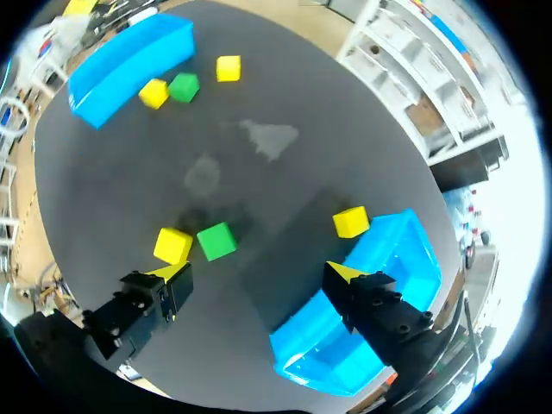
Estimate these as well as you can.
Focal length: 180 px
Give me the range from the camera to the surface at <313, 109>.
Approximately 0.234 meters.
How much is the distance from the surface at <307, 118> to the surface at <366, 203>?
Roughly 0.141 meters.
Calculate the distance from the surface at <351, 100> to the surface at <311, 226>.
Just about 0.222 meters.
